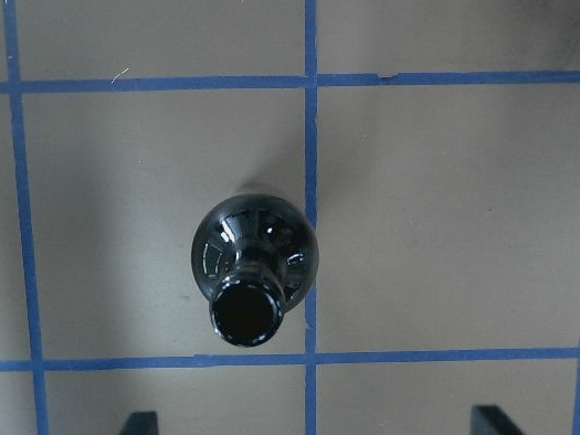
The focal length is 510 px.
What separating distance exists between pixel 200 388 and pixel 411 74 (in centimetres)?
32.4

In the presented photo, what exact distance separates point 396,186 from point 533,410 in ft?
0.796

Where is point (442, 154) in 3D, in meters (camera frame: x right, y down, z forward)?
(0.127, -0.053, 0.431)

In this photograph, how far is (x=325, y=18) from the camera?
1.356 ft

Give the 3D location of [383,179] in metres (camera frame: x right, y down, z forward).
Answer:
(0.079, -0.032, 0.432)

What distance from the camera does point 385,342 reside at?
0.451 m

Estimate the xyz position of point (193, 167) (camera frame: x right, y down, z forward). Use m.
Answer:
(-0.080, -0.042, 0.425)

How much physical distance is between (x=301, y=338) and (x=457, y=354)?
140mm

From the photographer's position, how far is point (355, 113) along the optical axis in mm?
424

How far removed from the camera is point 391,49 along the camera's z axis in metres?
0.419

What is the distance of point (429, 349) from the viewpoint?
45.3cm

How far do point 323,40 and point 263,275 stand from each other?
280mm

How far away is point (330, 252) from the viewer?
1.439 feet

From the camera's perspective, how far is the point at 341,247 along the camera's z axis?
438mm

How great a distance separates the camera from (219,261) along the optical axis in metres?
0.269

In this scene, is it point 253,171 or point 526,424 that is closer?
point 253,171

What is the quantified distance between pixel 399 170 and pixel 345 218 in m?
0.060

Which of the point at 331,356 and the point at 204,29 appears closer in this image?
the point at 204,29

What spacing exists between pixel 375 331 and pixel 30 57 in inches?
14.47

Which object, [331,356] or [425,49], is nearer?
[425,49]

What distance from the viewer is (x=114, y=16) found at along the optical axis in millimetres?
407
